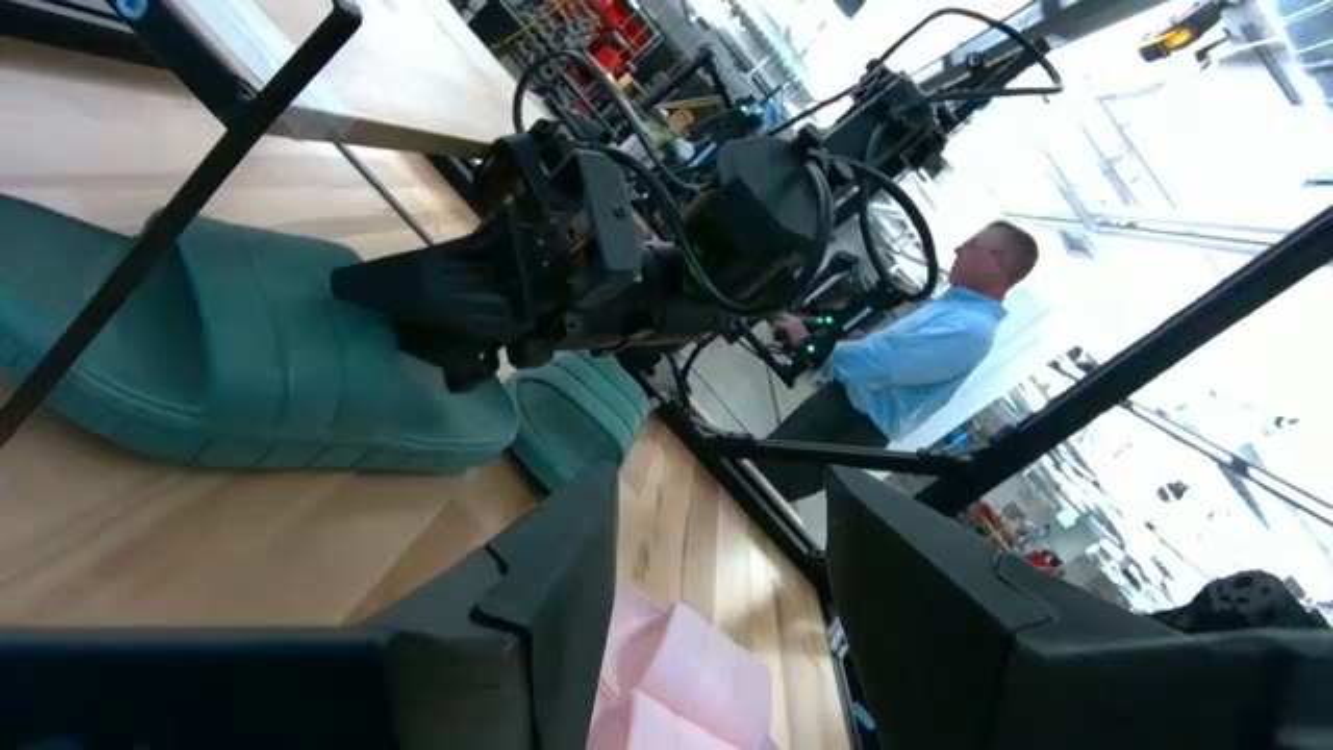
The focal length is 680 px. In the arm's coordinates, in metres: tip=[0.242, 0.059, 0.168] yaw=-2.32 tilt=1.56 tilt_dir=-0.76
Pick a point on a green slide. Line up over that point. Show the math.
Green slide: pixel (242, 373)
Where the gripper would land: below the image
Offset right in the image ~ -0.091 m
Offset up in the image ~ 0.129 m
Image right, in the arm's axes = (cos(yaw), sin(yaw)) = (cos(-2.32), sin(-2.32)) = (-0.681, -0.732)
Image up, in the arm's axes = (-sin(yaw), cos(yaw)) = (0.732, -0.681)
Move = offset right * image right + offset up * image up = -0.091 * (-0.681, -0.732) + 0.129 * (0.732, -0.681) = (0.156, -0.021) m
Target = tip + move = (0.242, 0.059) + (0.156, -0.021) = (0.398, 0.038) m
Distance to move = sqrt(0.156**2 + (-0.021)**2) = 0.157 m
Already lined up (within 0.02 m)? 0.157 >= 0.02, so no
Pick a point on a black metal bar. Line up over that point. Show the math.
Black metal bar: pixel (284, 92)
Where the gripper would land: below the image
Offset right in the image ~ -0.117 m
Offset up in the image ~ 0.078 m
Image right, in the arm's axes = (cos(yaw), sin(yaw)) = (cos(-2.32), sin(-2.32)) = (-0.681, -0.732)
Image up, in the arm's axes = (-sin(yaw), cos(yaw)) = (0.732, -0.681)
Move = offset right * image right + offset up * image up = -0.117 * (-0.681, -0.732) + 0.078 * (0.732, -0.681) = (0.137, 0.033) m
Target = tip + move = (0.242, 0.059) + (0.137, 0.033) = (0.379, 0.092) m
Distance to move = sqrt(0.137**2 + 0.033**2) = 0.141 m
Already lined up (within 0.02 m)? 0.141 >= 0.02, so no
